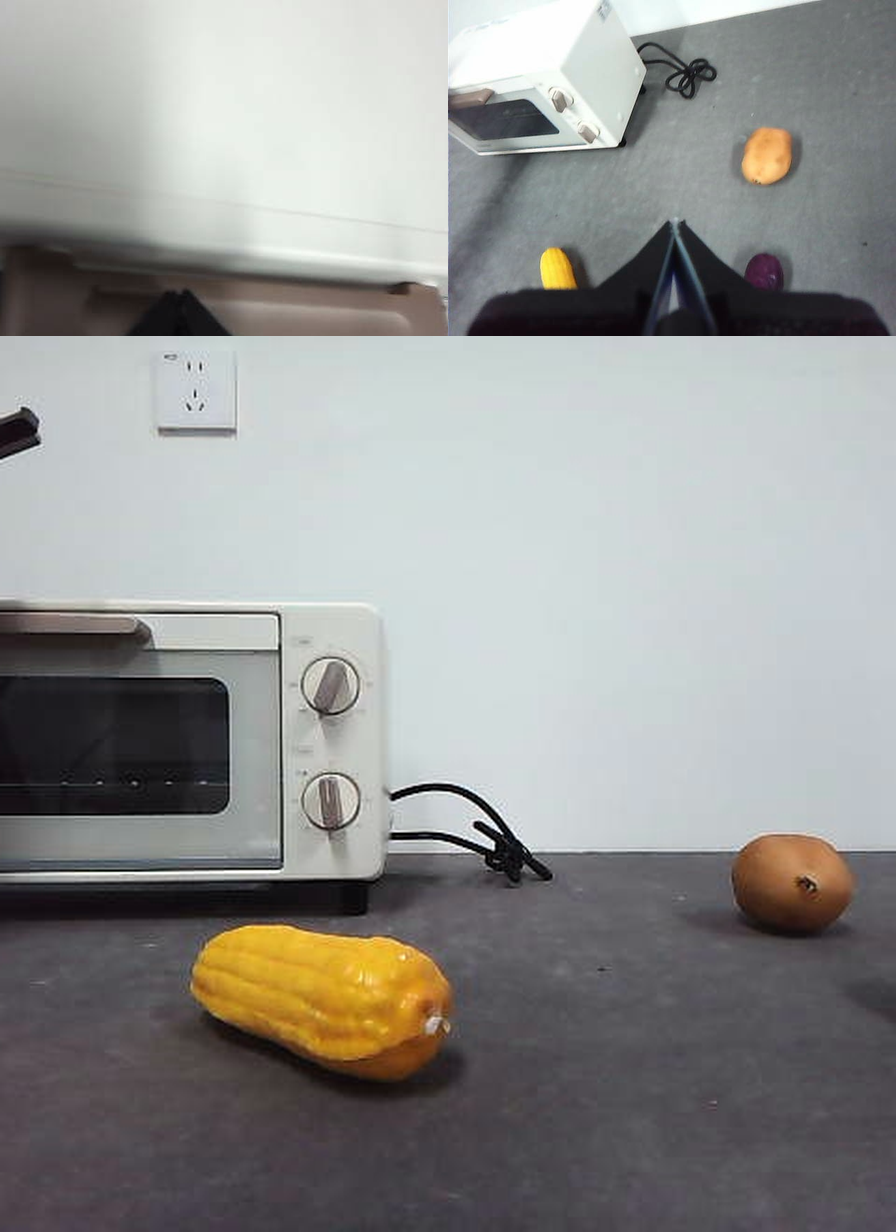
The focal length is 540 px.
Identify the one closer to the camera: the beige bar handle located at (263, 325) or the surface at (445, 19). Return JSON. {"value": "beige bar handle located at (263, 325)"}
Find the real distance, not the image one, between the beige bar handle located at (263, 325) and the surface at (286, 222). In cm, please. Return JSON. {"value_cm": 2.9}
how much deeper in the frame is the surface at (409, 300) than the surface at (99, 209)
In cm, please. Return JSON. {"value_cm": 3.9}
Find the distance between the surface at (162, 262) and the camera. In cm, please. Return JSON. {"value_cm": 14.2}
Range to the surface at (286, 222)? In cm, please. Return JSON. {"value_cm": 15.3}
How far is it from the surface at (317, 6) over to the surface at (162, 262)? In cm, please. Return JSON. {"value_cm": 11.1}
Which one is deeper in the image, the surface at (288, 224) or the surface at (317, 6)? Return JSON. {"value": "surface at (317, 6)"}
